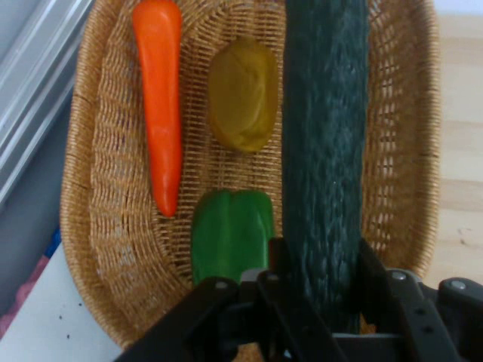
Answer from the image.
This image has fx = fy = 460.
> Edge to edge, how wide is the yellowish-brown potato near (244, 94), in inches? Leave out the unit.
2.1
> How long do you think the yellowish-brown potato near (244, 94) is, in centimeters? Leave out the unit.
9.2
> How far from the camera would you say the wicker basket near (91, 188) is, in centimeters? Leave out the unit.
36.7
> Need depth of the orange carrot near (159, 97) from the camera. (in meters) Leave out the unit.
0.366
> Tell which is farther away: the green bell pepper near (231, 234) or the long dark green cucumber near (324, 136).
green bell pepper
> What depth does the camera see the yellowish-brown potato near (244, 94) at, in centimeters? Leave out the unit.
34.6
